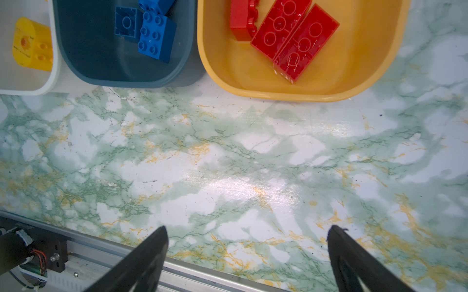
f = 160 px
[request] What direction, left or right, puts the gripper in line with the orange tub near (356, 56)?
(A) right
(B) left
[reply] (A) right
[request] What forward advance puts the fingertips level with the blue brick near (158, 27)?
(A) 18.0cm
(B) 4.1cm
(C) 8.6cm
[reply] (A) 18.0cm
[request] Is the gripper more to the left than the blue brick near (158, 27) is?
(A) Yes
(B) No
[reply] (B) No
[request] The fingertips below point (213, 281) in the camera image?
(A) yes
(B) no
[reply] (B) no
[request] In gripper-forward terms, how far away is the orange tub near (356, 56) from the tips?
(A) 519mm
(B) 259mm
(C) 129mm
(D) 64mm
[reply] (C) 129mm
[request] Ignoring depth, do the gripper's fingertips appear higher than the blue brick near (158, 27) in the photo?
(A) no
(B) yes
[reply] (A) no
